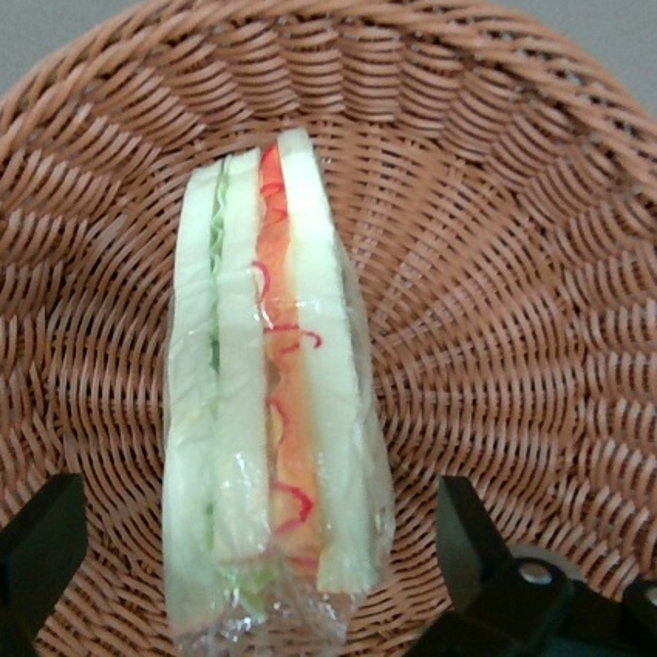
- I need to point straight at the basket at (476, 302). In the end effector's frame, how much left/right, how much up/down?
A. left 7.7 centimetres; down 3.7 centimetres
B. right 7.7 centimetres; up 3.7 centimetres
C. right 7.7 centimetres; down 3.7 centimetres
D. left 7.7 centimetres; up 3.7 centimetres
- B
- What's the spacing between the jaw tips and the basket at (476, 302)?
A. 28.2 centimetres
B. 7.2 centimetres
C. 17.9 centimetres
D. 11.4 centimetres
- D
